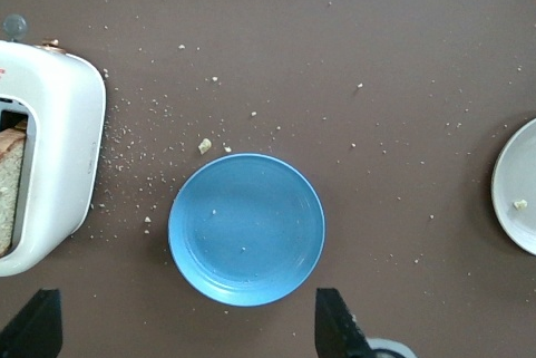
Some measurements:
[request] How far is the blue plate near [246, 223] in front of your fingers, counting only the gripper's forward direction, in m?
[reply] Approximately 0.390 m.
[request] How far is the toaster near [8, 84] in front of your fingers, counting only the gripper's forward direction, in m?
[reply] Approximately 0.229 m.
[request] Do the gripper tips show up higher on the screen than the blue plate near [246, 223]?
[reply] No.
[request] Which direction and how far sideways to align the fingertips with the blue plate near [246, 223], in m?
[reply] 0.049 m right.
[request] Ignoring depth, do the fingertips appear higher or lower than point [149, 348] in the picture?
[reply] Higher.
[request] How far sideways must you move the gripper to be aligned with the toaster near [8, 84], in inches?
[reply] 7.0 in left.
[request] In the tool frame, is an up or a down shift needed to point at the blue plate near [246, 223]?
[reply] Down.
